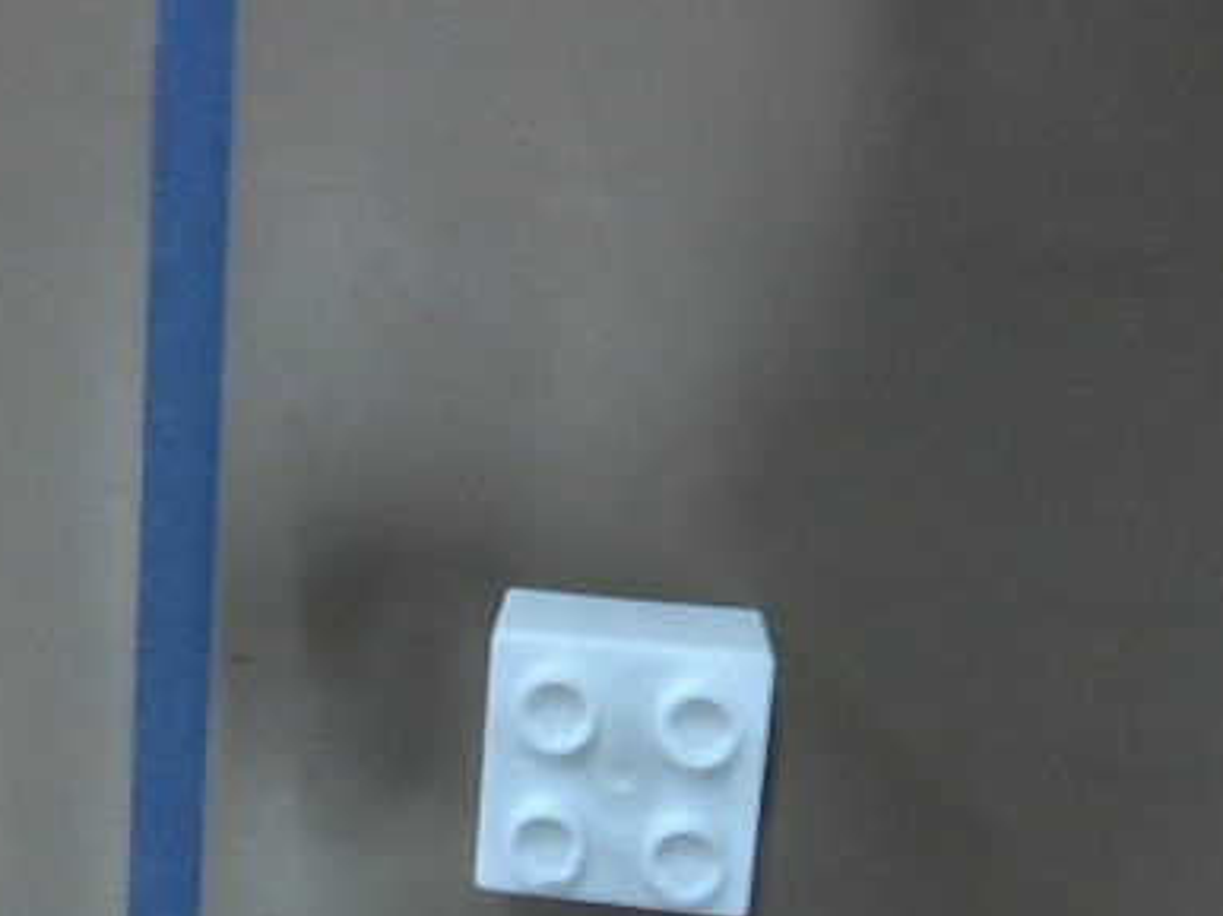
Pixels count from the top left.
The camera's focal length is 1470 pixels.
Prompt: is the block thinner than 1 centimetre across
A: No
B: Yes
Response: A

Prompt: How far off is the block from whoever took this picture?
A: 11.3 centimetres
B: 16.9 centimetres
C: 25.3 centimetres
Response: B

